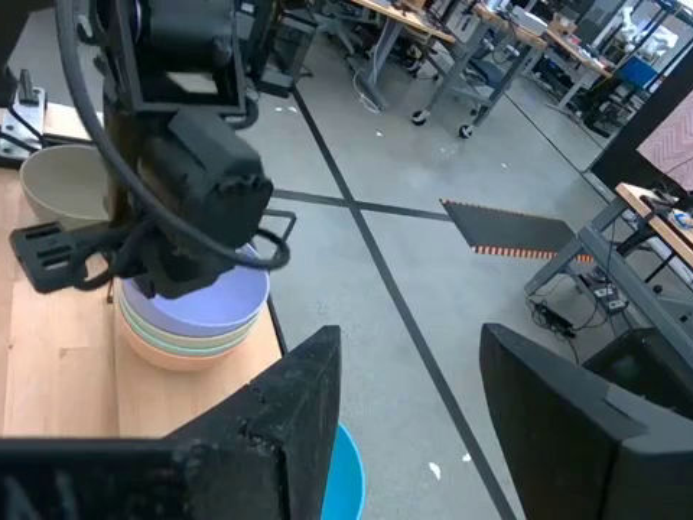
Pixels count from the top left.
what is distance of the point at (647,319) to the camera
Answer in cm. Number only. 222.7
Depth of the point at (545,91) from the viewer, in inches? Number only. 267.3
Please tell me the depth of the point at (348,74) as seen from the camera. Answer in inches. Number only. 157.4
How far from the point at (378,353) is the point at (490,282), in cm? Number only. 107.3
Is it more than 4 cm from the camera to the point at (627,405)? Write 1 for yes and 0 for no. 1
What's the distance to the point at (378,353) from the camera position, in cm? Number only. 195.6
